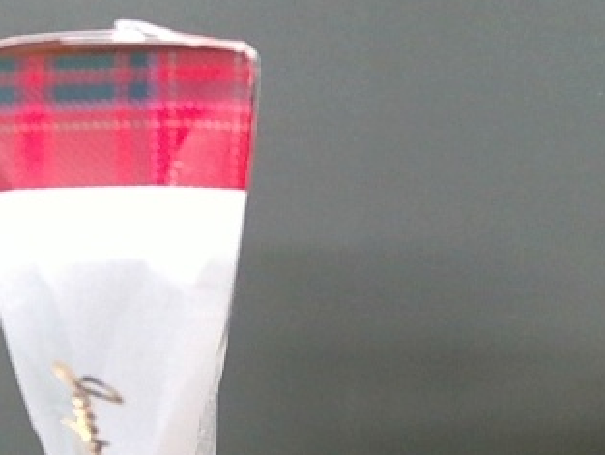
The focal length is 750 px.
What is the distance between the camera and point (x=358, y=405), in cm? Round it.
55
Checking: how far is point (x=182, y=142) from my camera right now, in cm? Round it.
11
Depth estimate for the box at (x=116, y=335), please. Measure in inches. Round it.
4
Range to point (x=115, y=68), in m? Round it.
0.11
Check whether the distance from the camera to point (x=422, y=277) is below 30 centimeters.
no
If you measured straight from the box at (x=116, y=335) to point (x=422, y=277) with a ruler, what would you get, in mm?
446
